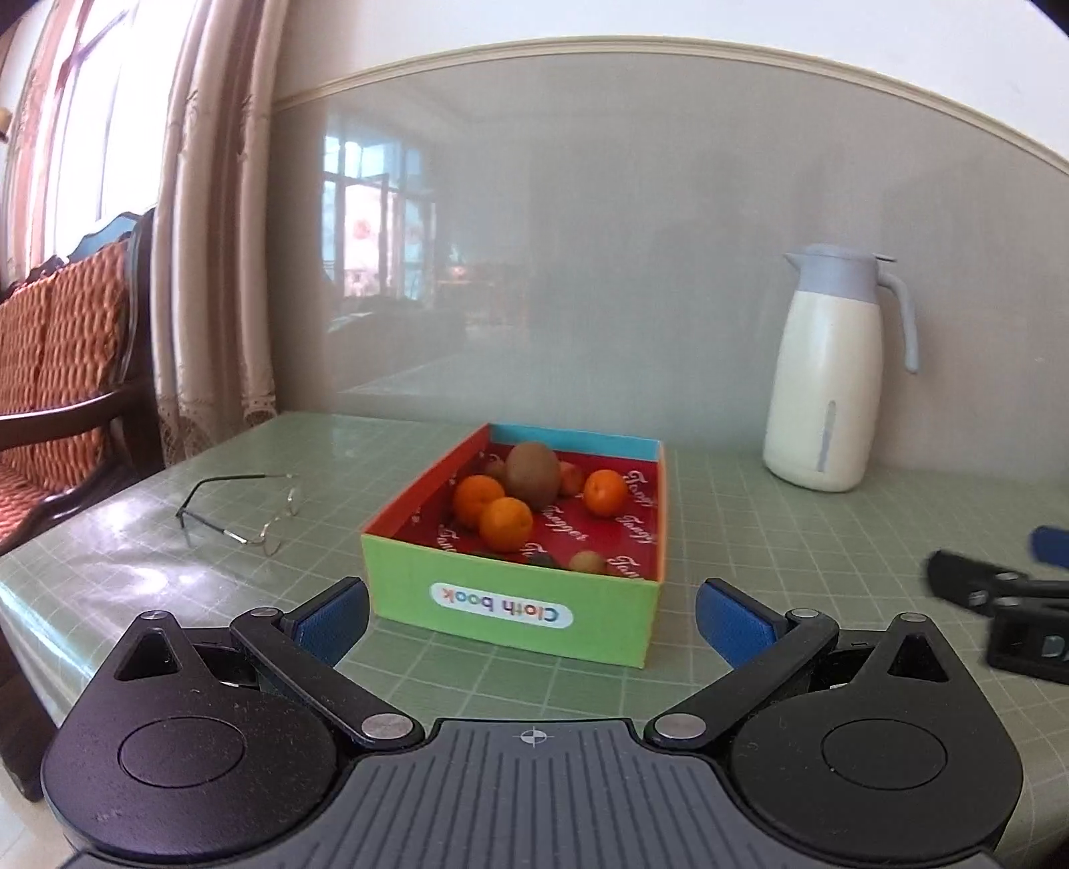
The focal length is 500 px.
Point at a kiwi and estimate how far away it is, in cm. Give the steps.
Pixel: (531, 472)
Opposite edges: (506, 456), (558, 490)
Size in the image = sqrt((558 - 506)^2 + (490 - 456)^2) = 62 px
Real size ≈ 5.1 cm
Depth = focal length * real size / size in the image = 500 * 5.1 / 62 = 41.1 cm
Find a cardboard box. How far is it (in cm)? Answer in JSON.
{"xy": [514, 604], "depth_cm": 25.0}
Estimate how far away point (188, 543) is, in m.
0.33
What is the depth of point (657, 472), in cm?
44.4
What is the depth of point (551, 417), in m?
0.66
